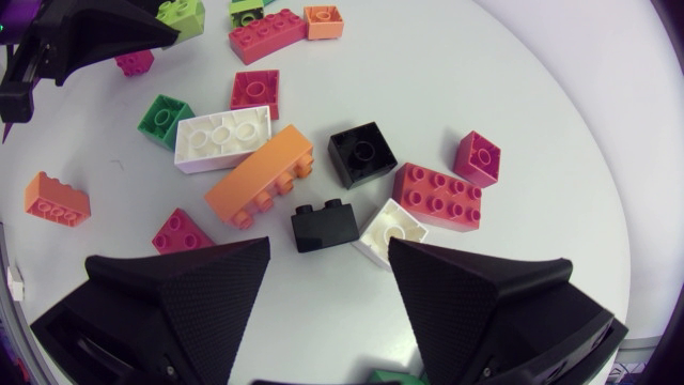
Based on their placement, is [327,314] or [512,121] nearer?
[327,314]

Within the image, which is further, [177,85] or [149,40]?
[177,85]

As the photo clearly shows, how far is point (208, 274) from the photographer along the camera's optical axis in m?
0.063

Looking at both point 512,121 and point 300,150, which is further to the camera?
point 512,121

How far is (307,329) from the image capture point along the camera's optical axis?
12.8 cm

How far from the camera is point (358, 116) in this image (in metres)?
0.177

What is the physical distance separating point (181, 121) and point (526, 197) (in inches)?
11.55

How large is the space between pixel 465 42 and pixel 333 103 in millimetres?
212

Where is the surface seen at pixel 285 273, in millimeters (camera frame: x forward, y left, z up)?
(137, 28, -56)

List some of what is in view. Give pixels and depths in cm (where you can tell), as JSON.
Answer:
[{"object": "long white brick", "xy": [221, 140], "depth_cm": 13.7}, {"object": "broad red brick", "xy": [437, 195], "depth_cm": 14.6}, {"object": "white square brick", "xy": [390, 232]}, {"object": "small black brick", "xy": [328, 226], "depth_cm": 12.0}, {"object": "long orange brick", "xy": [259, 176], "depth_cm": 12.2}, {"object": "black square brick", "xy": [362, 152], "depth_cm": 15.2}]

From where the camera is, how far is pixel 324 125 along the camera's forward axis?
6.73 inches

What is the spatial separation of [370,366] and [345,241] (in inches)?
3.66

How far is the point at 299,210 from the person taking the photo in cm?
12.6

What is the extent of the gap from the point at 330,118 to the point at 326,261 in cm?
10.0

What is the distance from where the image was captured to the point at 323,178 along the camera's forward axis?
6.26 inches

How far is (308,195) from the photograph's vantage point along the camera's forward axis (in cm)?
15.4

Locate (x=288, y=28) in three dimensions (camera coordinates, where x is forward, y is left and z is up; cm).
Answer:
(17.6, 3.8, 13.0)

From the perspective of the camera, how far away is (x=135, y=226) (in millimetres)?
130
